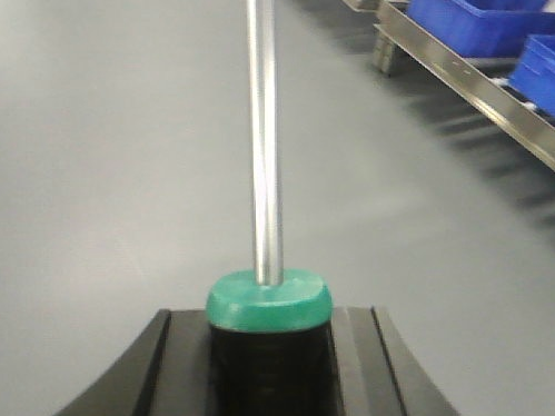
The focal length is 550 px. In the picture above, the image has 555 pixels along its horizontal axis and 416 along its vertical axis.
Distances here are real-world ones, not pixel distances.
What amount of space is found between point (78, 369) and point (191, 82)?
1288mm

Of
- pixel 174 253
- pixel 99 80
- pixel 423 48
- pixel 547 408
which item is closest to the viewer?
pixel 547 408

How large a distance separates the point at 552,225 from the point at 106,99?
1.627m

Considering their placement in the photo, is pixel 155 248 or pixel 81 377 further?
pixel 155 248

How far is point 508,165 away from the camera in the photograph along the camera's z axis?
6.711 feet

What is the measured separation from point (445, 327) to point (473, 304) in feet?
0.427

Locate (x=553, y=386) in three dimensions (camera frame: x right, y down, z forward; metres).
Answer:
(0.689, 0.447, 1.397)

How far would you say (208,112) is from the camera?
6.809ft

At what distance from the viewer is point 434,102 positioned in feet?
7.543

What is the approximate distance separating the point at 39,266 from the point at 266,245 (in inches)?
59.77

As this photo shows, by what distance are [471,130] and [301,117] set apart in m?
0.669

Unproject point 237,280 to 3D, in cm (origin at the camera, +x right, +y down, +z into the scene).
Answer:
(-0.8, 1.5, 11.2)

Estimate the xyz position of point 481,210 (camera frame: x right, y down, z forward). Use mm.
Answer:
(676, 9, 1844)

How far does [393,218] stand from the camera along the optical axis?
5.805 ft

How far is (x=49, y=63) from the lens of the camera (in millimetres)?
2194

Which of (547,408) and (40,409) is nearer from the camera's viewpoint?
(40,409)

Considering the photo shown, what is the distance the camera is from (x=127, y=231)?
1.600 metres

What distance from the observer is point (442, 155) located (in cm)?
204.8

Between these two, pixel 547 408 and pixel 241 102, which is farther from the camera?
pixel 241 102

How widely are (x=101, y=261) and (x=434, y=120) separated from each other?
1.398m

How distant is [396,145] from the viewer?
205.8cm

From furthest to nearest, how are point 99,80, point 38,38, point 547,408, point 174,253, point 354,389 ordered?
point 38,38
point 99,80
point 174,253
point 547,408
point 354,389

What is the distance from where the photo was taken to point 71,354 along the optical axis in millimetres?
1308
